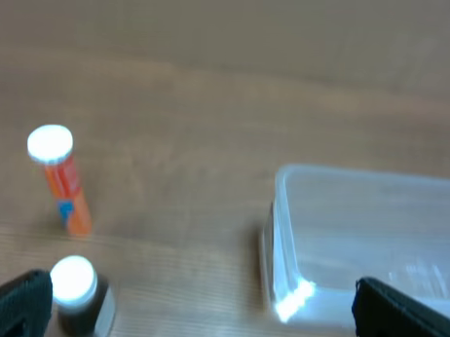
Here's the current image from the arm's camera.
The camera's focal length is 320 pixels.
Prompt: Using top-left origin pixel coordinates, which of the bottle at x=82, y=291 or the white cap at x=50, y=139 has the minimum vertical coordinate?
A. the white cap
B. the bottle
Response: A

Prompt: A scan reads the image's pixels row by row starting from the top. Which does it reach first, the white cap at x=50, y=139 or the bottle at x=82, y=291?
A. the white cap
B. the bottle
Response: A

